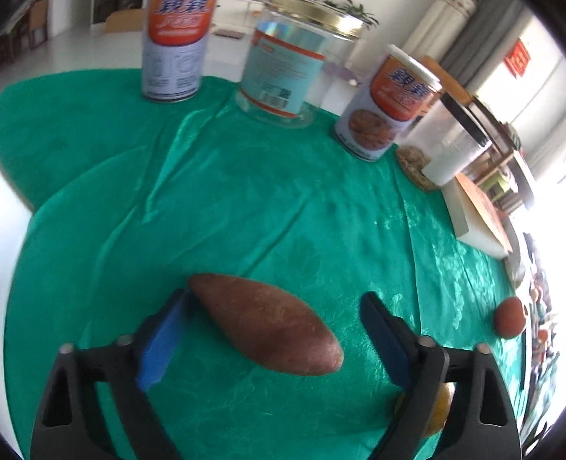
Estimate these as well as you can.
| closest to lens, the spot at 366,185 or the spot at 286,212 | The spot at 286,212 |
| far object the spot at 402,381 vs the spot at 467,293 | The spot at 467,293 |
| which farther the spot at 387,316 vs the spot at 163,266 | The spot at 163,266 |
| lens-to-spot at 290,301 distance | 0.10 meters |
